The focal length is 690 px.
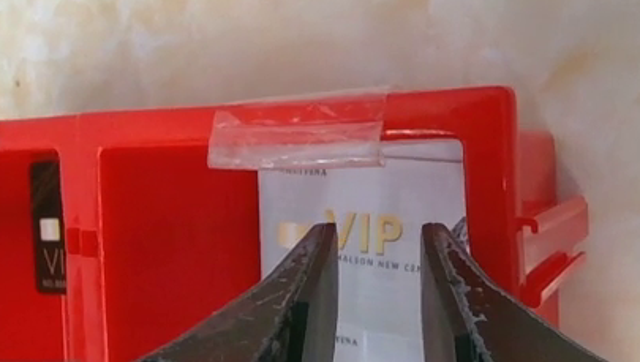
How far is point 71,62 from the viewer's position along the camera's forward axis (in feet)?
1.03

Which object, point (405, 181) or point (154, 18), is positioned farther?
point (154, 18)

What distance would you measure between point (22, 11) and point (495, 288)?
297 millimetres

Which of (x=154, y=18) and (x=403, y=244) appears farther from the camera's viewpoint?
(x=154, y=18)

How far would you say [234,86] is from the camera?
0.26m

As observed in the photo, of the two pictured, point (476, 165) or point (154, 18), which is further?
point (154, 18)

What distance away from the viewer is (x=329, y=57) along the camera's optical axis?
0.24 metres

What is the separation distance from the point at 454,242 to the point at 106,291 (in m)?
0.10

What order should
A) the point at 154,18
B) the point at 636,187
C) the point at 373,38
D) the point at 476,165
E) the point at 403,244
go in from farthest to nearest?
the point at 154,18
the point at 373,38
the point at 403,244
the point at 636,187
the point at 476,165

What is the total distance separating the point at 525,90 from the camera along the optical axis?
203mm

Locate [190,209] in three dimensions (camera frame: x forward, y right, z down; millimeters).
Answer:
(213, -38, 8)

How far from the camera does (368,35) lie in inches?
9.10

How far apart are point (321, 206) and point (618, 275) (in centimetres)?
9.3

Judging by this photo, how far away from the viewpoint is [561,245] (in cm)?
16.8

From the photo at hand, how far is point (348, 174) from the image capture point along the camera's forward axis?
0.21 m

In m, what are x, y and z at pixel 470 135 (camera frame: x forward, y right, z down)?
(0.133, 0.030, -0.009)

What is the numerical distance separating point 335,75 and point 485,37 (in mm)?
56

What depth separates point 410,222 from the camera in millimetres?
204

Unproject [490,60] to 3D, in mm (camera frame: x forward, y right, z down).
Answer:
(208, 54, -38)

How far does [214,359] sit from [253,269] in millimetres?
159

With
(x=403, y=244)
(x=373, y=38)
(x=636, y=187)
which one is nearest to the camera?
(x=636, y=187)

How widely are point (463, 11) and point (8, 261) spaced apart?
8.26 inches

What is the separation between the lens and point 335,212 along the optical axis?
0.716ft
